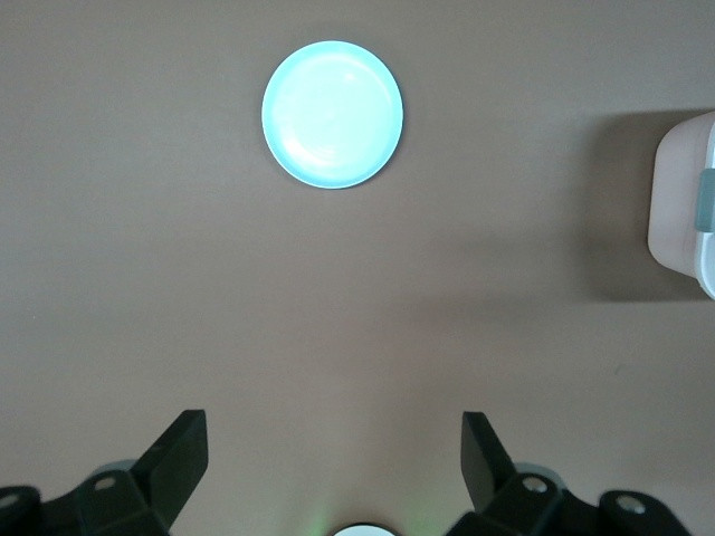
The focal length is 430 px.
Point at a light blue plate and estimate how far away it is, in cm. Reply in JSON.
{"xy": [331, 115], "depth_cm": 57.3}
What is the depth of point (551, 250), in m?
0.604
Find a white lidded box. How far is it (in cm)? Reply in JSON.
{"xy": [685, 190], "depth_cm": 49.2}
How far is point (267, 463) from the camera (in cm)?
68.3
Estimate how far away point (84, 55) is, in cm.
57.7
